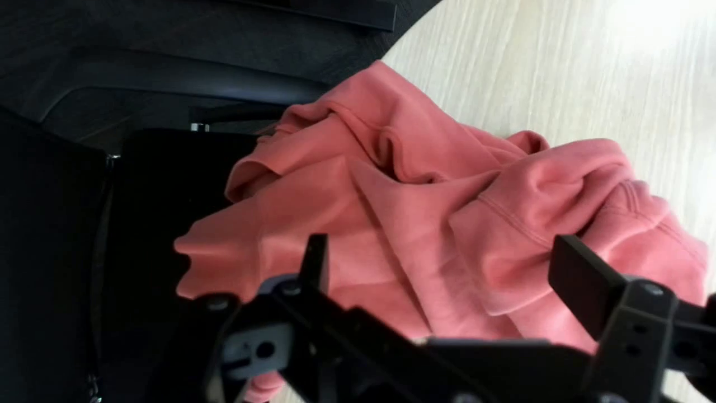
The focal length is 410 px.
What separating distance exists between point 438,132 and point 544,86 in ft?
0.497

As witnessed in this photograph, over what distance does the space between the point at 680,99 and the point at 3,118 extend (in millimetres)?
677

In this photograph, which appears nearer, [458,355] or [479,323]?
[458,355]

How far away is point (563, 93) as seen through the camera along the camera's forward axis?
1.361ft

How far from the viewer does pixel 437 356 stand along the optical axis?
0.082 m

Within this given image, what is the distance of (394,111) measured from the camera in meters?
0.332

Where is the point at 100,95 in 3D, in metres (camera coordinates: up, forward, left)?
(0.262, 1.000, 0.635)

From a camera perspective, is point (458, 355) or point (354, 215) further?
point (354, 215)

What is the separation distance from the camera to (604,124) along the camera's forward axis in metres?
0.424

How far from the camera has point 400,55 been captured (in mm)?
386

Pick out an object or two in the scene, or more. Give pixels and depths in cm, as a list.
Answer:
- black chair (163,184): 59.3 cm
- sweatshirt (414,218): 29.9 cm
- table (536,67): 40.9 cm

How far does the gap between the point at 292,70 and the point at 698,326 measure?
105.1 centimetres

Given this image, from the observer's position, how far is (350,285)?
34.8 cm

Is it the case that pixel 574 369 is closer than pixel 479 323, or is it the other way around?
pixel 574 369

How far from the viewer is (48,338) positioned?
47.7cm

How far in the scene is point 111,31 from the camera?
999 mm

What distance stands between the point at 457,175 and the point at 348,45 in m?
0.854

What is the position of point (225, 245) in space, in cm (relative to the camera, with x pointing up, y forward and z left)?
(-3.5, 33.3, 11.0)
